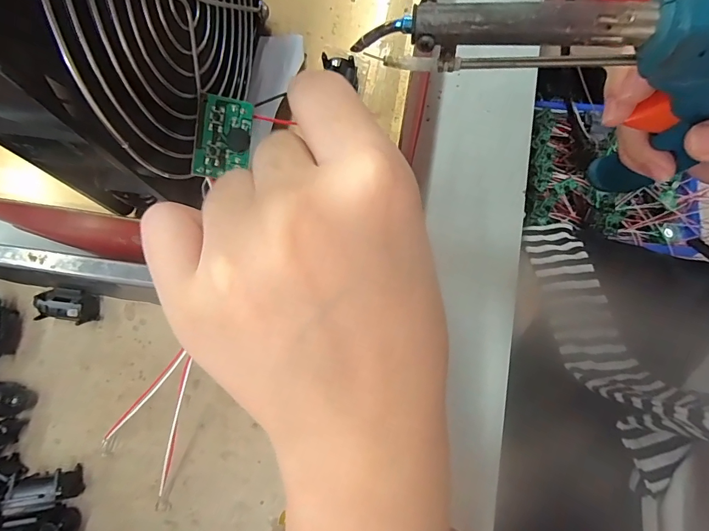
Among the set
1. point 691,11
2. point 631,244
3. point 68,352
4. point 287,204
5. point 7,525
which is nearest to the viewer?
point 287,204

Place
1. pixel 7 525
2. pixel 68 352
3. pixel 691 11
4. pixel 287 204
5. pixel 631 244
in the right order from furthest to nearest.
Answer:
pixel 631 244 → pixel 68 352 → pixel 7 525 → pixel 691 11 → pixel 287 204

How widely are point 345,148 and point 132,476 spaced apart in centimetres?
21.1

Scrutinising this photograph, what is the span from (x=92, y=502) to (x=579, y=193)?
1.380 feet

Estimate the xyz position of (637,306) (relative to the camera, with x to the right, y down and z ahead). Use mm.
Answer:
(240, 35, 333)

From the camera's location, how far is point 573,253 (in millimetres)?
362

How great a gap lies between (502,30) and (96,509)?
286 millimetres

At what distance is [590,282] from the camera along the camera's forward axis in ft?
1.148

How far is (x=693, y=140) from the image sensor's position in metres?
0.163

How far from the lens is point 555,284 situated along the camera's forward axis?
35.6cm

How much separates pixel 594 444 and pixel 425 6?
1.294ft

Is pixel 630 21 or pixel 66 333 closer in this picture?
pixel 630 21

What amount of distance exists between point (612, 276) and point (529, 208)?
3.64 inches

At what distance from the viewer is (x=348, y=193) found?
3.39 inches

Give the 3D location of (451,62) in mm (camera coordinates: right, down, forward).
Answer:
(39, -82, 157)

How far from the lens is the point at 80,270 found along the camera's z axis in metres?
0.216

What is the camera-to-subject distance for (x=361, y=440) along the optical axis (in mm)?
102

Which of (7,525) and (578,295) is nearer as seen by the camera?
(7,525)

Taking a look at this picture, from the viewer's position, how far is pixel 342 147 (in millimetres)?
93

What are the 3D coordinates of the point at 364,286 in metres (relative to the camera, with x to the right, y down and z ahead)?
(0.002, 0.005, 0.091)

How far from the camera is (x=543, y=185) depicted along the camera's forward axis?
1.212 feet

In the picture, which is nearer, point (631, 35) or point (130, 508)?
point (631, 35)
